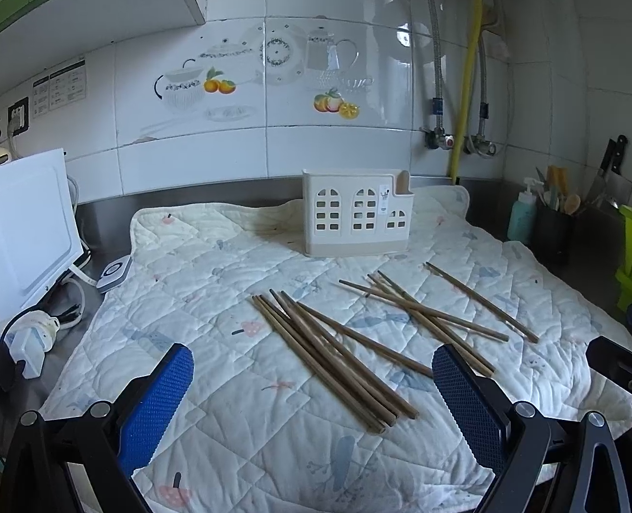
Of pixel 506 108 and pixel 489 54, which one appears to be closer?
pixel 489 54

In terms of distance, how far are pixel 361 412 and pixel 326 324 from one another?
129mm

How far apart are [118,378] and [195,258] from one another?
0.288 meters

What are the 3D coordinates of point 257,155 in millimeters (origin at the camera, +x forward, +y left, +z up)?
(578, 120, 209)

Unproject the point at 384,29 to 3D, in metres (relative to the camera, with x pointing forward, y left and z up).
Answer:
(0.505, -0.152, 0.506)

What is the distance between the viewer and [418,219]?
0.661 metres

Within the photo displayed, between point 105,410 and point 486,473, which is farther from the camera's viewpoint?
point 486,473

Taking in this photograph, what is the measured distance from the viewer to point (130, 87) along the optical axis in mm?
450

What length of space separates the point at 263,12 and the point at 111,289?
598 mm

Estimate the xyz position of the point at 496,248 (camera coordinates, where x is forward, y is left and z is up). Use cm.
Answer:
(53.1, -37.1, 1.9)

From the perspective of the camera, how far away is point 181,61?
45.7 centimetres

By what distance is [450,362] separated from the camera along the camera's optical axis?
9.5 cm

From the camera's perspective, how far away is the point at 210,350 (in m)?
0.288

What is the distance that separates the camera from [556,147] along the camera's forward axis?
512 millimetres

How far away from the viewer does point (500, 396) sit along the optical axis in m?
0.070

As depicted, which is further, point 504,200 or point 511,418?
point 504,200

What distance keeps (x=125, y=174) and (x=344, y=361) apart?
0.576 meters

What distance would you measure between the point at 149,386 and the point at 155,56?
639 millimetres

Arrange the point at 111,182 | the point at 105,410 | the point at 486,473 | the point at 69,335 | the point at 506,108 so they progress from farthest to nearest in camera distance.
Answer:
the point at 506,108 > the point at 111,182 > the point at 69,335 > the point at 486,473 > the point at 105,410

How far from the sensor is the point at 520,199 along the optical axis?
1.897 ft

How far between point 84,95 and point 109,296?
0.456 m

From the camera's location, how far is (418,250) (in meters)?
0.523

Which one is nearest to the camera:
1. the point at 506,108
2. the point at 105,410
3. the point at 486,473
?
the point at 105,410
